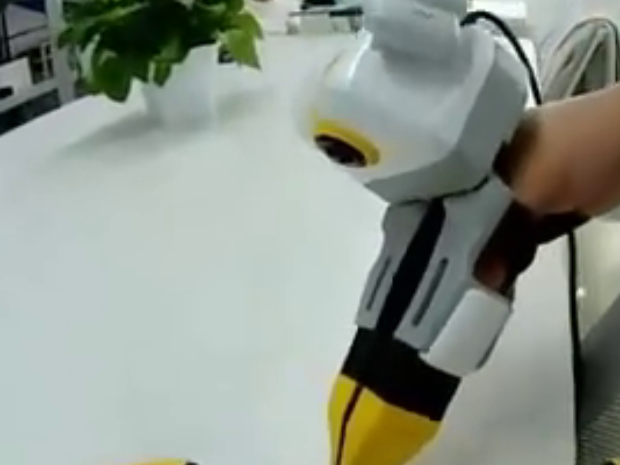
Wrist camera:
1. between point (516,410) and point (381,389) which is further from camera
point (516,410)
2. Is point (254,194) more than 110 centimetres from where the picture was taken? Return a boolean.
false
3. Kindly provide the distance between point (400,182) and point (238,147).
50.1 centimetres
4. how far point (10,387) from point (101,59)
61.4 centimetres
